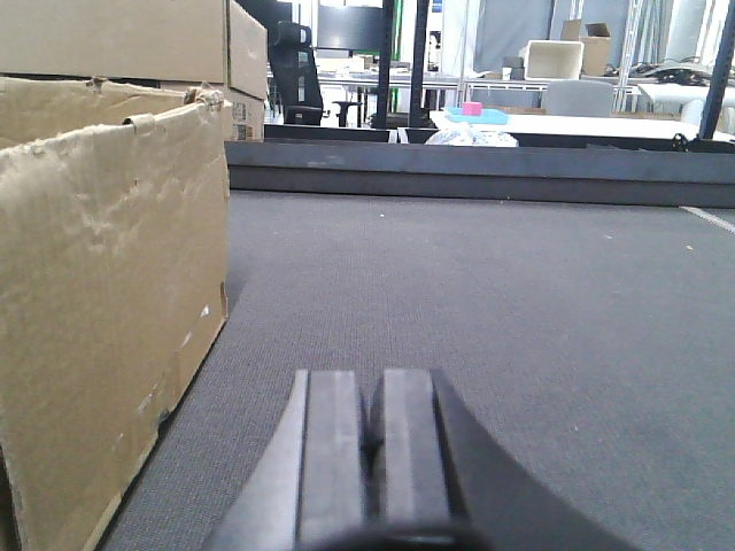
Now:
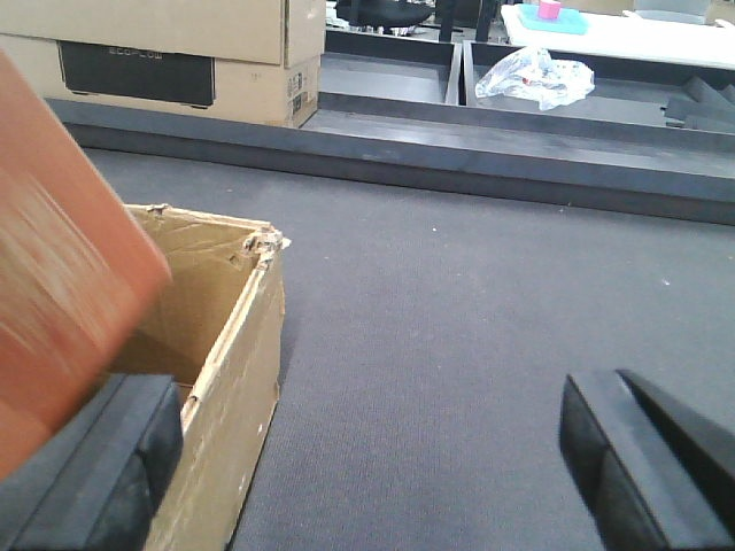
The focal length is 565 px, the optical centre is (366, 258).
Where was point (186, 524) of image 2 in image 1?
[117, 268]
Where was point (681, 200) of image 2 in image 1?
[610, 184]
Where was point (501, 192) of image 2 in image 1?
[443, 191]
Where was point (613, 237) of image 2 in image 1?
[553, 214]
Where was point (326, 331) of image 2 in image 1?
[277, 276]
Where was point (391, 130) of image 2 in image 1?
hidden
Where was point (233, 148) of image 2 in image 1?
hidden
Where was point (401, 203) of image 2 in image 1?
[348, 203]
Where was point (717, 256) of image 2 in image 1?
[652, 221]
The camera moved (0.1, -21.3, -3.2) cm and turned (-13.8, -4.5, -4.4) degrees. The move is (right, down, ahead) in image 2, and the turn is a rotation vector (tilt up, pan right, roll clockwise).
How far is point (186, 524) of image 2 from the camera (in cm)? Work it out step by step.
Same point in image 1: (117, 268)
Lens distortion: small
With the camera's turn undone = (117, 268) rotated by (13.8, 4.5, 4.4) degrees = (167, 114)
Parallax in y = 114 − 524 = -410 px
Pixels from centre = 114 − 258 = -144 px
Depth = (focal length × move down − pixels from centre × move ahead) / parallax = (565 × (-21.3) − (-144) × (-3.2)) / (-410) = (-12034.5 − 460.8) / (-410) = -12495.3 / (-410) = 30.5 cm
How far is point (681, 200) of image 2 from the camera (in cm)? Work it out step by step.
Same point in image 1: (610, 184)
Lens distortion: small
With the camera's turn undone = (610, 184) rotated by (13.8, 4.5, 4.4) degrees = (693, 56)
Parallax in y = 56 − 200 = -144 px
Pixels from centre = 56 − 258 = -202 px
Depth = (focal length × move down − pixels from centre × move ahead) / parallax = (565 × (-21.3) − (-202) × (-3.2)) / (-144) = (-12034.5 − 646.4) / (-144) = -12680.9 / (-144) = 88.1 cm
